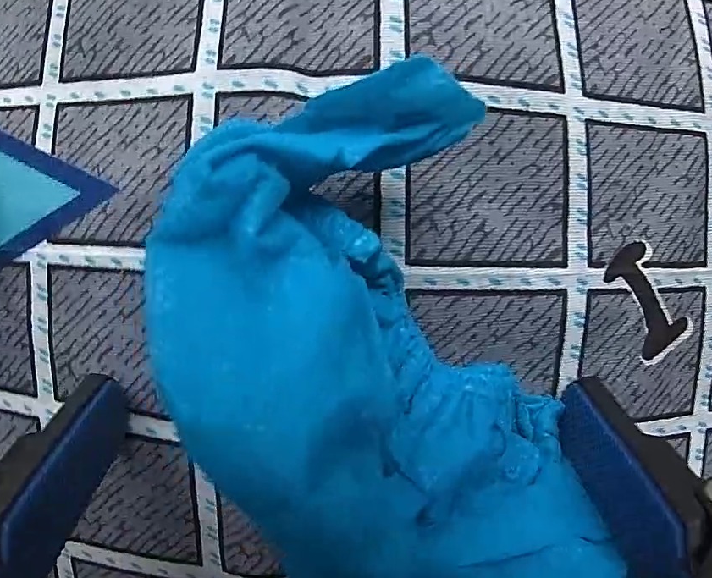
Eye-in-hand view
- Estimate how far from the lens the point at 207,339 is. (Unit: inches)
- 2.9 in.
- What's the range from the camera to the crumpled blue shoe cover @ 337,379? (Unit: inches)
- 3.0 in.
